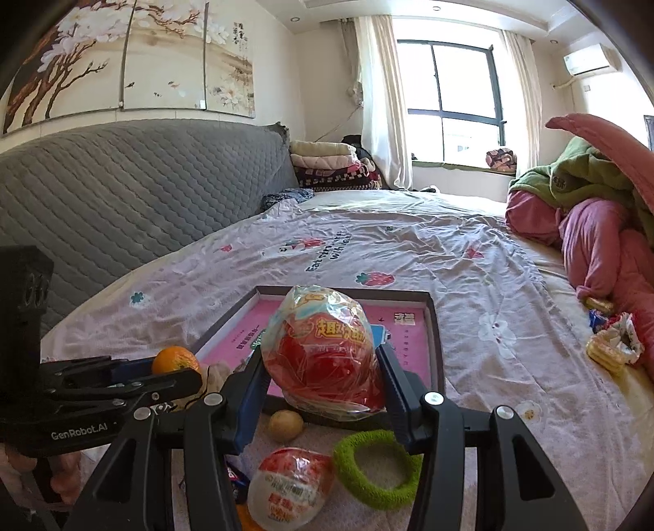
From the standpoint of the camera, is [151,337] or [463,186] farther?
[463,186]

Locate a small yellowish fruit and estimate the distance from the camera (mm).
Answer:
(286,425), 196 mm

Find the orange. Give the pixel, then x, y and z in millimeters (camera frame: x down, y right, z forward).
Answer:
[176,360], at (52, -105, 150)

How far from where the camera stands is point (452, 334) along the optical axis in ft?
1.040

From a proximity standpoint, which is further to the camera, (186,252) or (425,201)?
(425,201)

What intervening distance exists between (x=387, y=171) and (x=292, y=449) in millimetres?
2621

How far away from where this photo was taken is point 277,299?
445 millimetres

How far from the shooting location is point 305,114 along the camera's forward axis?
241.3cm

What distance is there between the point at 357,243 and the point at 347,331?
58.8cm

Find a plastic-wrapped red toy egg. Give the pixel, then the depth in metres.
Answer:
[323, 351], 0.090 metres

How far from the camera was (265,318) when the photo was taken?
400mm

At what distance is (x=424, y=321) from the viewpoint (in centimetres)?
34.3

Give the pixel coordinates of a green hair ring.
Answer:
(376,470)

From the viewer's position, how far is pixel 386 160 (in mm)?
2300

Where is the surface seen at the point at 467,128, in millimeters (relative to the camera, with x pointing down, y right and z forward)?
(-2115, 1919, 2481)

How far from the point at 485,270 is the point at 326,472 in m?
0.501

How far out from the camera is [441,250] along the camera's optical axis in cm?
58.6

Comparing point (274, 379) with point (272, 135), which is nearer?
point (274, 379)

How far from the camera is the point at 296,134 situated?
2.308 m

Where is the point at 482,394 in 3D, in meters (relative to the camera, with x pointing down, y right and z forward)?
(0.118, 0.171, 0.215)
